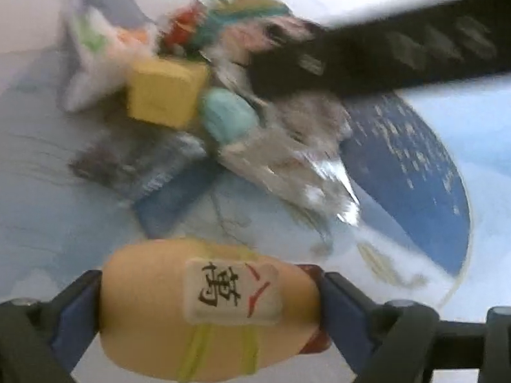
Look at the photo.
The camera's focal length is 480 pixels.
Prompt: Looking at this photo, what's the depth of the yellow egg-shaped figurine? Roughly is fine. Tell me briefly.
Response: 0.12 metres from the camera.

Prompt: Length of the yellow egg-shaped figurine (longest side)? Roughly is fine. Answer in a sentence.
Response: It's about 0.06 metres long.

